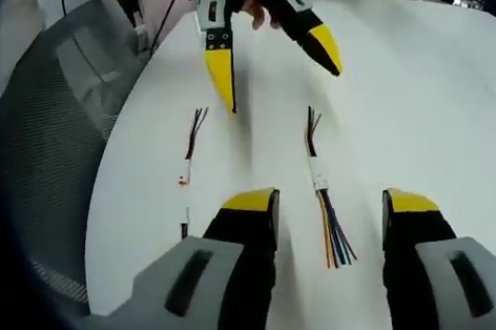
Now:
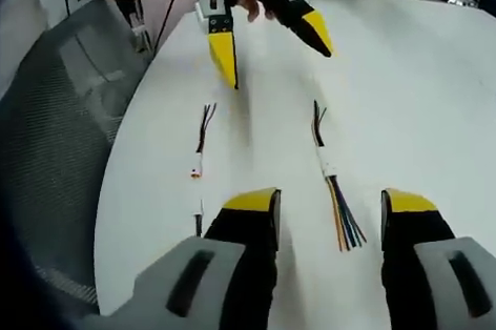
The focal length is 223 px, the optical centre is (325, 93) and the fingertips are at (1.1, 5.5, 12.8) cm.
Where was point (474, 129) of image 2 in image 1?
[478, 137]
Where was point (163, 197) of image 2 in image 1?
[151, 202]
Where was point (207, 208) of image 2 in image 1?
[193, 217]
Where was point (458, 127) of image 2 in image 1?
[461, 135]
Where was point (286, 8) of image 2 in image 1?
[292, 20]
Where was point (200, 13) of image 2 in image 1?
[197, 23]
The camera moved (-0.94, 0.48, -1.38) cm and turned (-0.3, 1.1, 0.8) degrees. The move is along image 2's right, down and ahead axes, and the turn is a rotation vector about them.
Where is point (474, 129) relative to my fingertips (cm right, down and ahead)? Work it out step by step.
In image 1: (478, 137)
Lens distortion: too large to triangulate
Depth ≈ 24.1 cm
Right of the camera ≈ 19.4 cm
Down from the camera ≈ 4.7 cm
Offset = (right, down, depth) − fingertips = (19.4, 4.7, 24.1) − (1.1, 5.5, 12.8) = (18.3, -0.8, 11.3) cm
Between the fingers? no
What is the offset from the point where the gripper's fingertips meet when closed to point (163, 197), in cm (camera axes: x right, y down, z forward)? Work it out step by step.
In image 1: (151, 202)
Lens distortion: too large to triangulate
Depth ≈ 15.2 cm
Right of the camera ≈ -15.3 cm
Down from the camera ≈ 9.8 cm
Offset = (right, down, depth) − fingertips = (-15.3, 9.8, 15.2) − (1.1, 5.5, 12.8) = (-16.4, 4.3, 2.4) cm
Between the fingers? no
